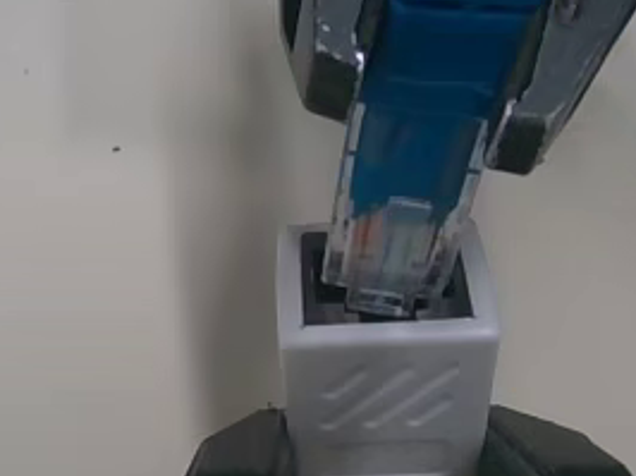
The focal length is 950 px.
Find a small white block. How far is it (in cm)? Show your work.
Pixel: (388, 398)
Opposite edges: (286, 391), (491, 388)
Size in the image = √((491 - 286)² + (391 - 388)²) = 205 px
Actual size ≈ 1.9 cm
Distance from the camera = focal length · actual size / size in the image = 950 · 1.9 / 205 = 8.8 cm
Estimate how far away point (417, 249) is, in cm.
8.4
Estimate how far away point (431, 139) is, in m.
0.076
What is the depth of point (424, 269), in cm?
8.6
